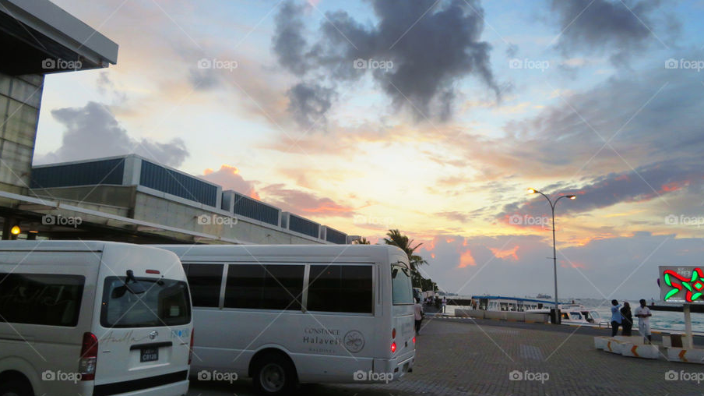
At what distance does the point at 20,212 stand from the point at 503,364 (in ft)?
46.9

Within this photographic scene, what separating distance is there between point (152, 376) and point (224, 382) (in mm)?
4058

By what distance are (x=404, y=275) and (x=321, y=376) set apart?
252 centimetres

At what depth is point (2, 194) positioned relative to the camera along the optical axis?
12.0m

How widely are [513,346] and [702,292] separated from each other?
21.7 ft

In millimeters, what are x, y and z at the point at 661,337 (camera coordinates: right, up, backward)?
(15879, -7171, -25143)

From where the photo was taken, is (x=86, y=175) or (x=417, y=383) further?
(x=86, y=175)

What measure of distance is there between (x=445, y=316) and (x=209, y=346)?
3769cm

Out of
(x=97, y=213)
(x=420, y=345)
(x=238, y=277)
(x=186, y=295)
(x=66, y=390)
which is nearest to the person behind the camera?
(x=66, y=390)

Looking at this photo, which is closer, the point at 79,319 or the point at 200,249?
the point at 79,319

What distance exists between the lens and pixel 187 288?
7850 millimetres

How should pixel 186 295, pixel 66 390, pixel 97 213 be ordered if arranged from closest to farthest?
pixel 66 390
pixel 186 295
pixel 97 213

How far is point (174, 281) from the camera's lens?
7.49 m

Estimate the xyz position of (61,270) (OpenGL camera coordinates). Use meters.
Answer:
(-3.76, -0.93, -6.43)

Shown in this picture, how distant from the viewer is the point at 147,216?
76.1ft

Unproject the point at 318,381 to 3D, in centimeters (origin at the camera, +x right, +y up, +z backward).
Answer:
(-59, -326, -878)

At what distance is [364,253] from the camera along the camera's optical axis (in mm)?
8967

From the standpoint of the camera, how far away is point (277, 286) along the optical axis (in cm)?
938

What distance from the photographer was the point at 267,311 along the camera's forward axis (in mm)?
9302

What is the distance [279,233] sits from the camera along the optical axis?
37135 mm

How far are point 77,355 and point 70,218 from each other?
32.1 ft

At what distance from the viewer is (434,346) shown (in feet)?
60.6

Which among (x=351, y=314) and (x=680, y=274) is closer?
(x=351, y=314)
